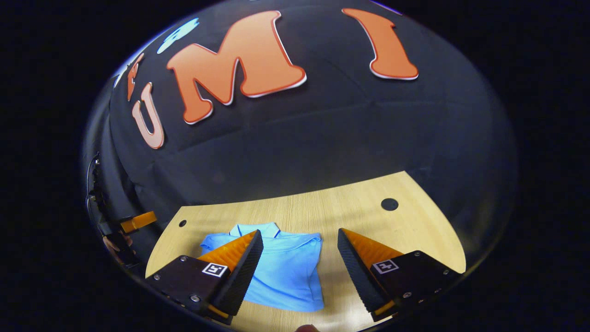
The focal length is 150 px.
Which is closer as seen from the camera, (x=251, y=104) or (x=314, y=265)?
(x=314, y=265)

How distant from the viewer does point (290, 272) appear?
24.1 cm

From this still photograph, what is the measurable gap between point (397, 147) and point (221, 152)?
51.7 centimetres

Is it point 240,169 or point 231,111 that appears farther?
point 240,169

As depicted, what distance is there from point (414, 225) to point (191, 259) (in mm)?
403

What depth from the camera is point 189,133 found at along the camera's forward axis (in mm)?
350

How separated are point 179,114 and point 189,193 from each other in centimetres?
40.7

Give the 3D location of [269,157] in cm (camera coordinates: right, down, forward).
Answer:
(-7.3, -3.8, 40.2)

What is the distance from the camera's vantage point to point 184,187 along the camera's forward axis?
1.688 feet

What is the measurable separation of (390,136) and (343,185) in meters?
0.23

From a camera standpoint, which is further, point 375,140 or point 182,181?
point 182,181

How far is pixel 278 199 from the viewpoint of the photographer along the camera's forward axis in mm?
502

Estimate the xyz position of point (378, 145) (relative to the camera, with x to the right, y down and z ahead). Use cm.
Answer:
(22.7, -7.8, 36.0)

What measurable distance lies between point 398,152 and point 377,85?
23.3 centimetres

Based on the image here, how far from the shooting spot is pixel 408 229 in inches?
9.59

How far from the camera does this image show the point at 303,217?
398 millimetres

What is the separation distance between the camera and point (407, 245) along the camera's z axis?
20.9cm

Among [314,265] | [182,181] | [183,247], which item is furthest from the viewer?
[182,181]

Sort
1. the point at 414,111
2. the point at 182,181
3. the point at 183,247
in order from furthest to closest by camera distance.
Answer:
1. the point at 182,181
2. the point at 183,247
3. the point at 414,111

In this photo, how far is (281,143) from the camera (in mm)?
370

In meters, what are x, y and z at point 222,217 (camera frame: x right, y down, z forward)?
(-0.272, 0.200, 0.480)

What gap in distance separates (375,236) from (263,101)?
1.412 feet

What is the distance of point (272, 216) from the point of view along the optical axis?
1.422ft
